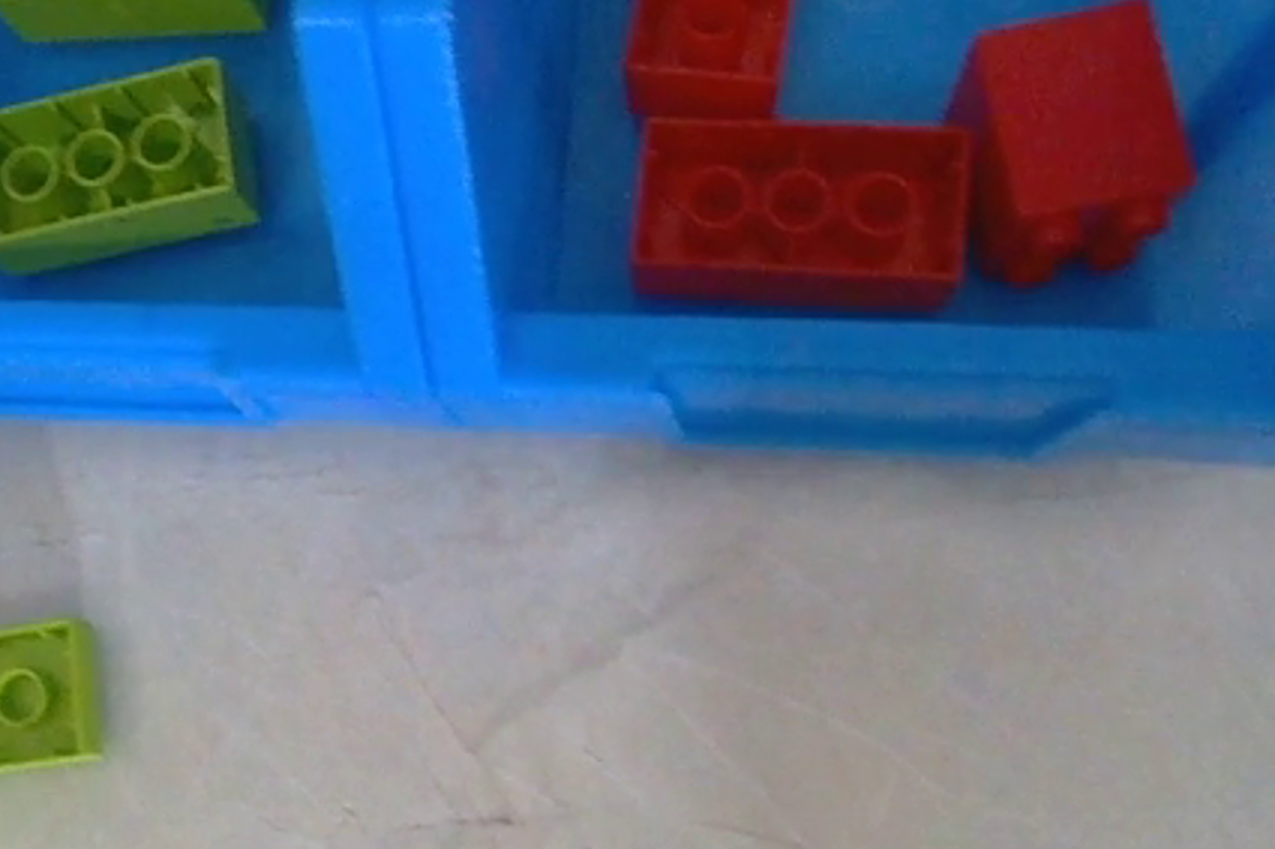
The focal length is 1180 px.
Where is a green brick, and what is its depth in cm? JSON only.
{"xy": [136, 163], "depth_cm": 26.9}
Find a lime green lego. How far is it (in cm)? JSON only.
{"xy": [10, 697], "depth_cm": 26.7}
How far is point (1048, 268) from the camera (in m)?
0.238
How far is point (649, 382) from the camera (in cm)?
20.6
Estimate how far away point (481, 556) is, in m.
0.263
